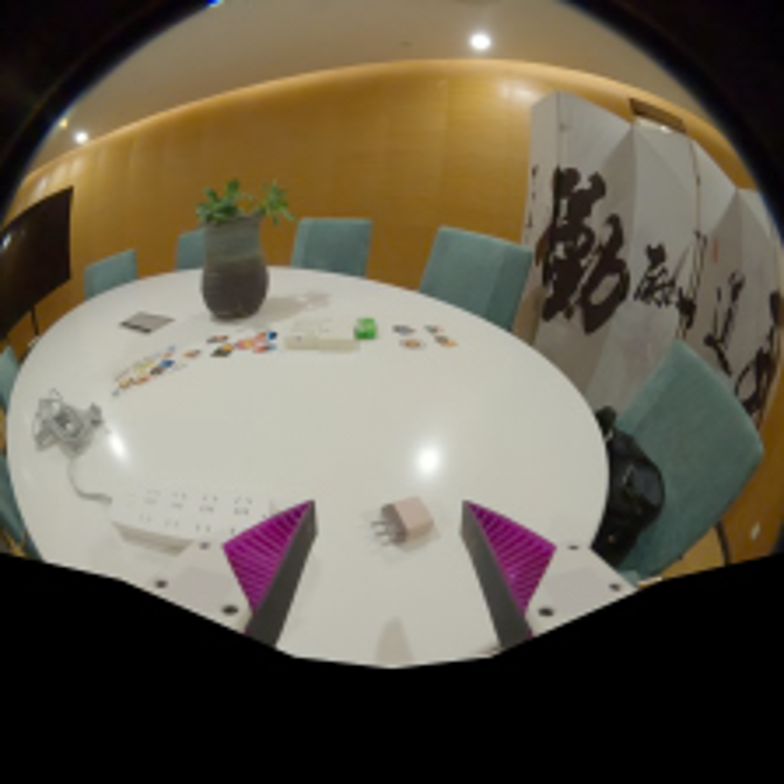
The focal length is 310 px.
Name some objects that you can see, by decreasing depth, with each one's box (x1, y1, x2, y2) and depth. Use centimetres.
1. teal chair: [290, 217, 371, 276]; 153.2 cm
2. teal chair: [175, 228, 206, 270]; 150.8 cm
3. teal chair: [420, 228, 532, 329]; 117.7 cm
4. small green box: [354, 318, 378, 340]; 69.0 cm
5. dark gray vase: [203, 217, 270, 318]; 67.0 cm
6. white power strip: [284, 318, 357, 350]; 63.1 cm
7. green plant: [196, 178, 294, 224]; 60.0 cm
8. black backpack: [592, 410, 665, 567]; 49.6 cm
9. white power strip: [108, 486, 273, 546]; 24.4 cm

